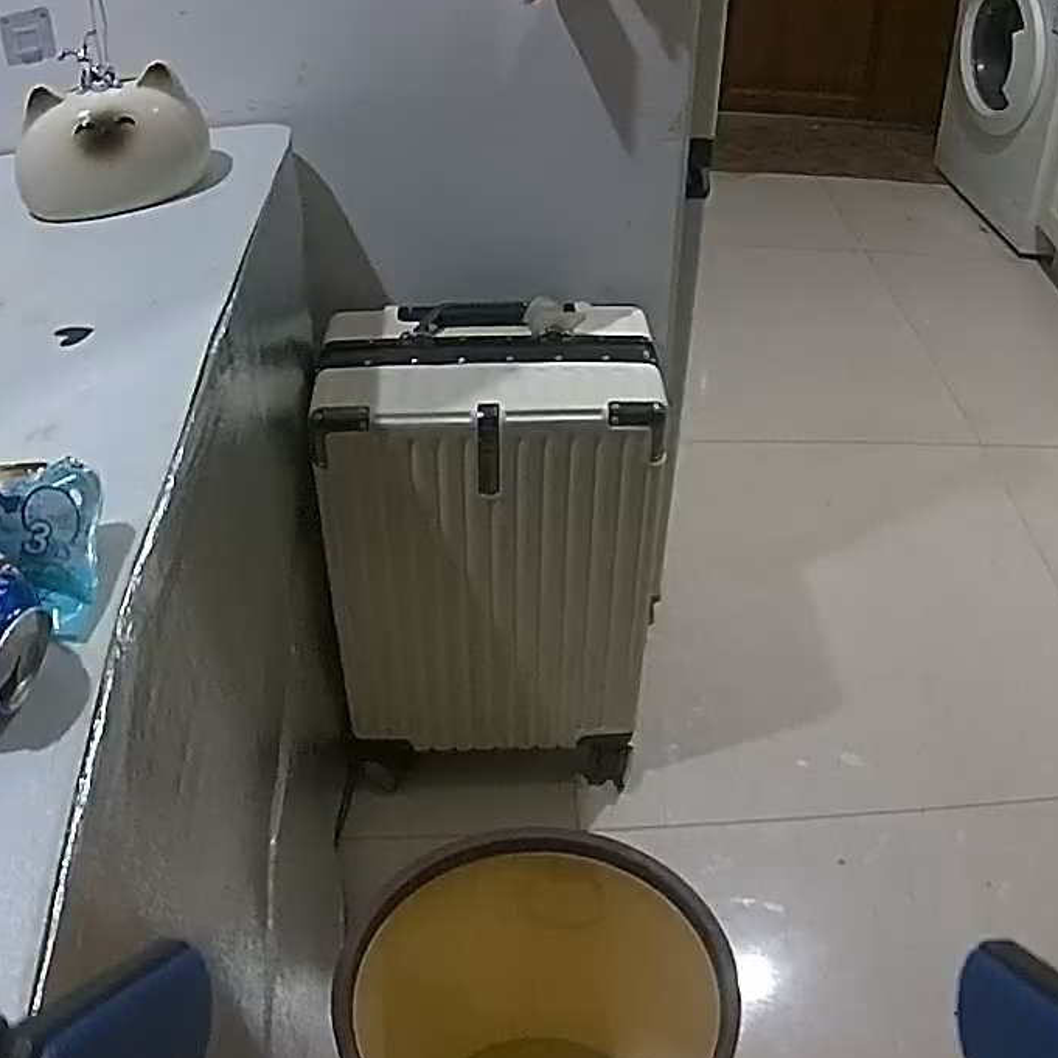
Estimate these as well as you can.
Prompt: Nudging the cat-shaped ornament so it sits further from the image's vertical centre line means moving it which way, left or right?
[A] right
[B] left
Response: [B] left

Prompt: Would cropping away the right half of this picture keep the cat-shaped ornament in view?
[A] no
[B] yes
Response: [B] yes

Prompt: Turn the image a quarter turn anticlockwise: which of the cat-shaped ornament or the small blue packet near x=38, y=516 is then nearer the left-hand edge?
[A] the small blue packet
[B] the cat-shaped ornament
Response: [B] the cat-shaped ornament

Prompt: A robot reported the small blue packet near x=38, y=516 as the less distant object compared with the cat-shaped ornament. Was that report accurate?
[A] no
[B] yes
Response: [B] yes

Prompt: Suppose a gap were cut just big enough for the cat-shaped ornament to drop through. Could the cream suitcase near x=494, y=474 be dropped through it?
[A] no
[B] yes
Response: [A] no

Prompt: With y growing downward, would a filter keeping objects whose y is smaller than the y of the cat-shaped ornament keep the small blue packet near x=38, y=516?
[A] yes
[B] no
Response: [B] no

